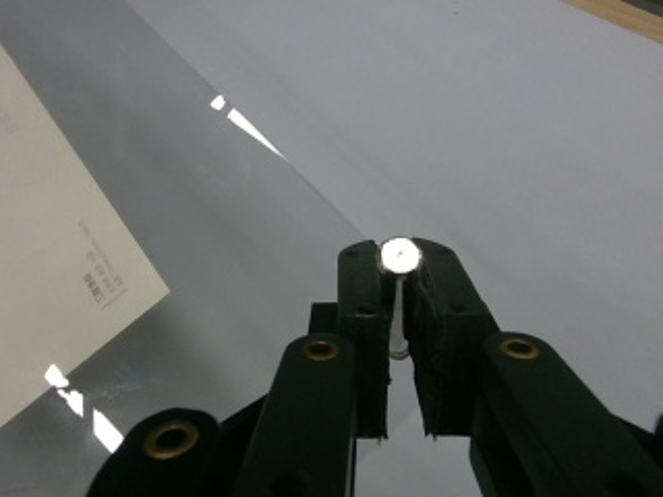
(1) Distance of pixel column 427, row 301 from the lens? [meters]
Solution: 0.085 m.
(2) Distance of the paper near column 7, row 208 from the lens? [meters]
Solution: 0.250 m.
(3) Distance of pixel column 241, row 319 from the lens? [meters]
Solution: 0.212 m.
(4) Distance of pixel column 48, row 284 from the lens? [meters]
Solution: 0.226 m.
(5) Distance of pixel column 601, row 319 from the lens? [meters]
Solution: 0.202 m.
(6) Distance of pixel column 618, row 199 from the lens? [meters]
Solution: 0.231 m.
